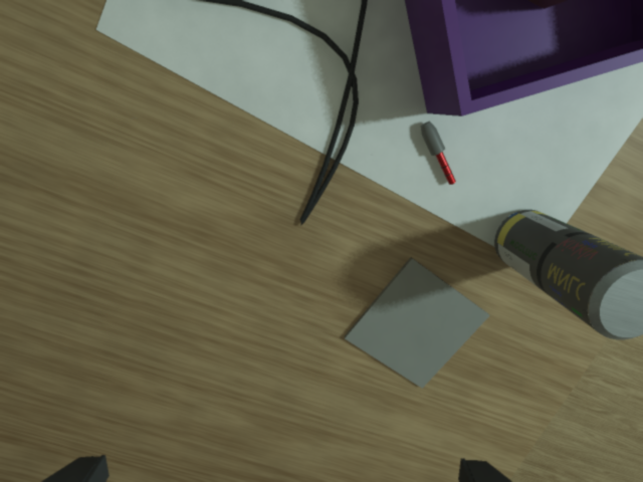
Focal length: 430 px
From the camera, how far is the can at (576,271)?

27.1cm

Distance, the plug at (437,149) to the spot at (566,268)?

12.9cm

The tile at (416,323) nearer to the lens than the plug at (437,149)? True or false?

false

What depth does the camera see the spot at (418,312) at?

39.3cm

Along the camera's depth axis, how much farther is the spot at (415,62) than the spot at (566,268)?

5.0cm

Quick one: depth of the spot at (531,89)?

26.9cm

